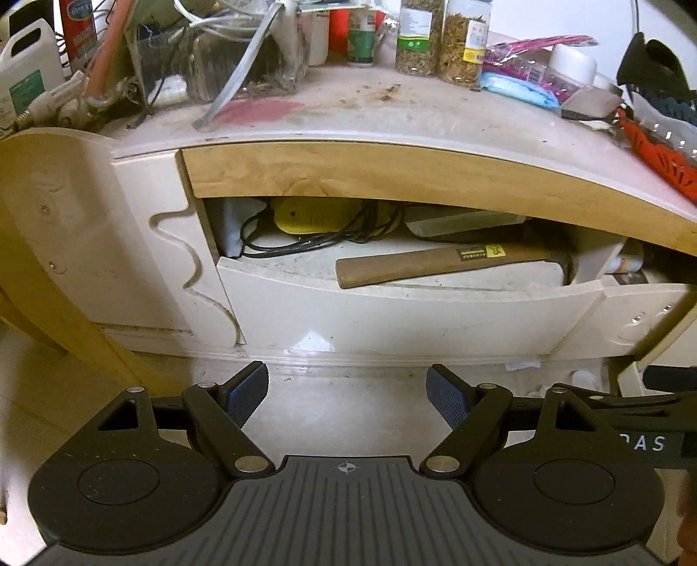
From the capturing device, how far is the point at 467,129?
0.227 meters

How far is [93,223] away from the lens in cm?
27.4

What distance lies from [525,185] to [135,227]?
0.363 metres

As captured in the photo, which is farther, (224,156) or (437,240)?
(437,240)

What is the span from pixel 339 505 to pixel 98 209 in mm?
361

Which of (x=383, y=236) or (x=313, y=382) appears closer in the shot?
(x=383, y=236)

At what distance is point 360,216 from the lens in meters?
0.352

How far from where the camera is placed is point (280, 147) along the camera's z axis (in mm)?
213

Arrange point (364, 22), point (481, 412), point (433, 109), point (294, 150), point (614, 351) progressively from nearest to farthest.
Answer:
point (481, 412)
point (294, 150)
point (433, 109)
point (364, 22)
point (614, 351)

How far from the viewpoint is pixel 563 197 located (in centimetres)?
22.4

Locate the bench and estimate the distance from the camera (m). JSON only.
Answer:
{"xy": [392, 118], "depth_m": 0.229}

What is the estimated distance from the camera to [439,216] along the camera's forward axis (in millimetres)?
353

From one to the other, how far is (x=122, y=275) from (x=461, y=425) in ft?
1.338

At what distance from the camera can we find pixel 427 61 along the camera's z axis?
0.336 metres

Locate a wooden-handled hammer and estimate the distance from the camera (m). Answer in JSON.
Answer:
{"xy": [436, 264], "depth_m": 0.338}

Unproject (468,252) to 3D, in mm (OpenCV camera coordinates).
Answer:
(135, -45, 345)

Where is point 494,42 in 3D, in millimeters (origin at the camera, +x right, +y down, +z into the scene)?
(231, -395, 357)

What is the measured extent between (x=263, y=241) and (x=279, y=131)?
182 millimetres

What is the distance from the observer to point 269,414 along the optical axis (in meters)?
0.433
